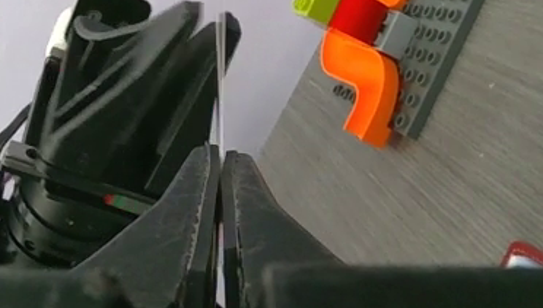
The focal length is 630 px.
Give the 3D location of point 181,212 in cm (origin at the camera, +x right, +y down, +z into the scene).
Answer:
(-1.5, 0.9, 10.4)

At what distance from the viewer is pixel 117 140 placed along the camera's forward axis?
23.4 cm

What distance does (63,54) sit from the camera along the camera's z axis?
27.9cm

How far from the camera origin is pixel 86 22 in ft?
0.95

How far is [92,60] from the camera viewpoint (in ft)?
0.86

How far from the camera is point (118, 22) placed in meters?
0.34

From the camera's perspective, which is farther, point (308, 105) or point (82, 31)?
point (308, 105)

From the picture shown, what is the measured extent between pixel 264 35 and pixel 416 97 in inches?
11.36

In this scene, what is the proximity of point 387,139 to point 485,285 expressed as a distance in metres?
0.44

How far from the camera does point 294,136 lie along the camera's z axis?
0.62 m

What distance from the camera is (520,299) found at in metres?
0.04

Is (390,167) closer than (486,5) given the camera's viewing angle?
No

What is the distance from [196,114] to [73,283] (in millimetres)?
197

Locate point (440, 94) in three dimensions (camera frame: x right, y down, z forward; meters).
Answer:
(0.113, -0.041, 0.433)

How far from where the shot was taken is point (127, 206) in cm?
25.3

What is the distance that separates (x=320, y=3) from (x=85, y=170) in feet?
0.89

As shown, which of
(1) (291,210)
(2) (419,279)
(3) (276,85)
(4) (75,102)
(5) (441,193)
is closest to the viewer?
(2) (419,279)

